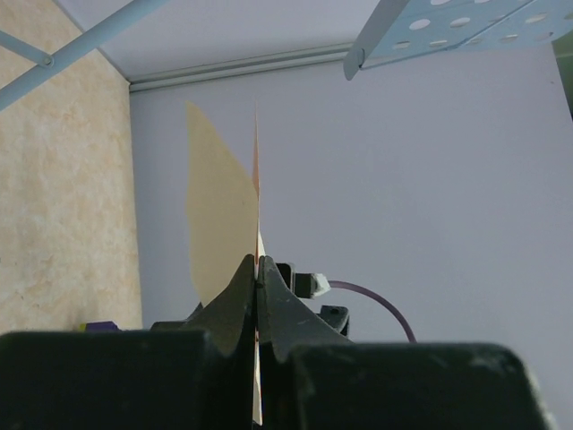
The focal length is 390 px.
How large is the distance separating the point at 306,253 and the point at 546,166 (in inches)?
20.93

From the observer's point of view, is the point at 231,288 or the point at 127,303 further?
the point at 127,303

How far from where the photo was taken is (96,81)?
0.680 m

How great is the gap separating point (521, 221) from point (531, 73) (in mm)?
328

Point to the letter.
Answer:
(217, 206)

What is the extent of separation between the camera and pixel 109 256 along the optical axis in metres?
0.656

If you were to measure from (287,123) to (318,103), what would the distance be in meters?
0.081

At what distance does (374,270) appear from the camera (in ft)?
2.690

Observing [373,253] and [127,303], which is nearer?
[127,303]

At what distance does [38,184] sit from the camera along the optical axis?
484 millimetres

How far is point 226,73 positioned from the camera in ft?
2.869

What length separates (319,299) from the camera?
81.4 cm

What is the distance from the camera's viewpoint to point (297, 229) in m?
0.836

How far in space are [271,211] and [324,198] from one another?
0.385ft

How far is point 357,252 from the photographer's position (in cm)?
82.6

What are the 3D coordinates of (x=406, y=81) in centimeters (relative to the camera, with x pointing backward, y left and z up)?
(-87.4, -26.2, 29.6)

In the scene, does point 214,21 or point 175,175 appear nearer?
point 214,21

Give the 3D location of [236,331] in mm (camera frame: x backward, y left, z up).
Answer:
(-80, 11, -24)
